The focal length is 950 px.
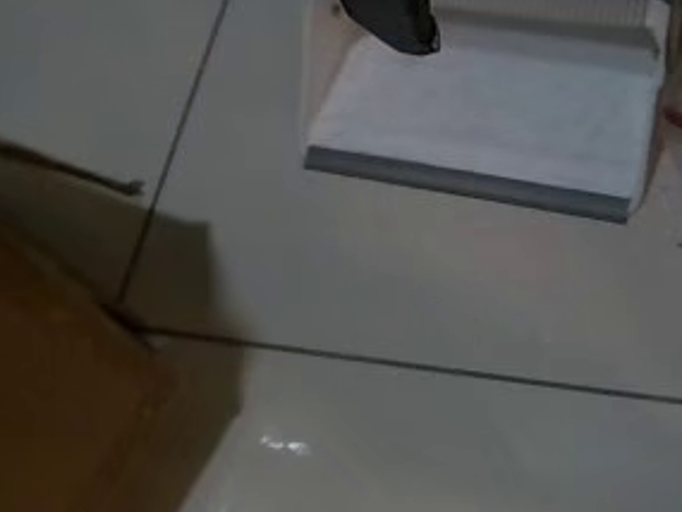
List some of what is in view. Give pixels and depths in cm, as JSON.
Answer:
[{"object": "dustpan", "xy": [489, 65], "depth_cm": 64.4}]

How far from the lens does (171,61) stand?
74.6 centimetres

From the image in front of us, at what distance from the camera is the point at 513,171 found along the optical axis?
2.025 feet

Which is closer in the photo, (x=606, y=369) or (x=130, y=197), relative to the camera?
(x=606, y=369)

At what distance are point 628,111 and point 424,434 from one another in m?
0.245

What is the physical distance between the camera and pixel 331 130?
0.669 m

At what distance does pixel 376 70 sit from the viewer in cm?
67.2

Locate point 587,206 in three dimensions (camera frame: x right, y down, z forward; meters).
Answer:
(0.159, -0.031, 0.597)

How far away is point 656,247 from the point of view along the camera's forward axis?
0.580 m

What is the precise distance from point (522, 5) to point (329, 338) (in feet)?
0.812

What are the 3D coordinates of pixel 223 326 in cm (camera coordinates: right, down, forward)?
(-7.5, 4.5, 65.0)

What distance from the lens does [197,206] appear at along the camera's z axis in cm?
68.7

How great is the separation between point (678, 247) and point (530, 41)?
0.170 m

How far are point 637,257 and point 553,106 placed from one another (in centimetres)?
11.6

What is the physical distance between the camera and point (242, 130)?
70.0 centimetres

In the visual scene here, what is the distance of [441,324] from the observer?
2.000ft
